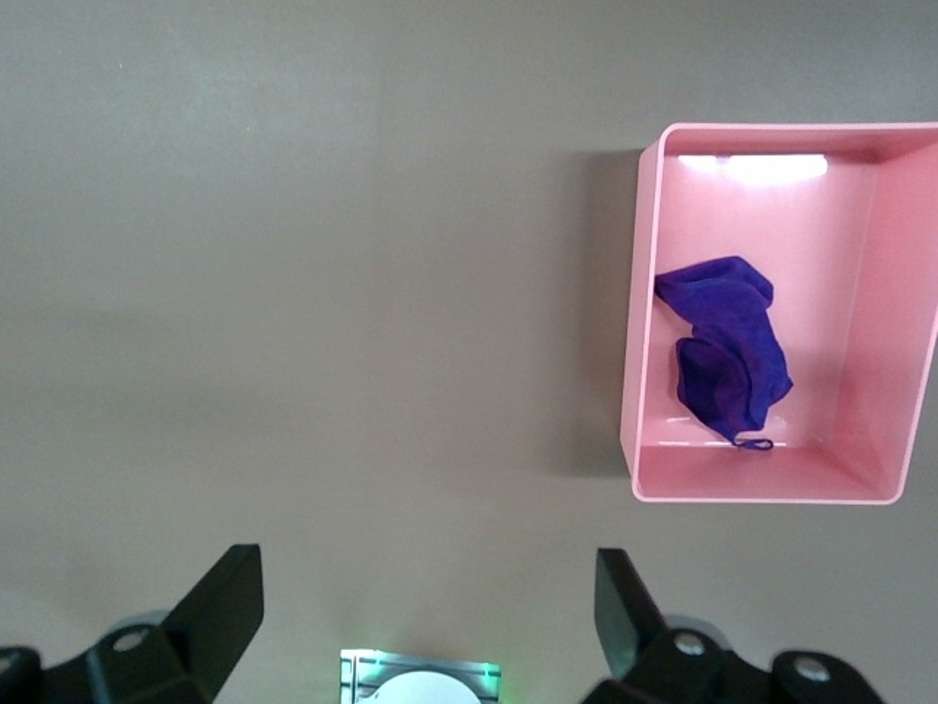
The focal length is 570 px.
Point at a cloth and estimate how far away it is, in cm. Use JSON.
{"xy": [729, 348], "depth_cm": 51.5}
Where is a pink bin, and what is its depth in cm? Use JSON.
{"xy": [645, 324], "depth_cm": 47.5}
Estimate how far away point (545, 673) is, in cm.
69.0
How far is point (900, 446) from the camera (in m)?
0.505
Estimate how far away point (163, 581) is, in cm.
67.6
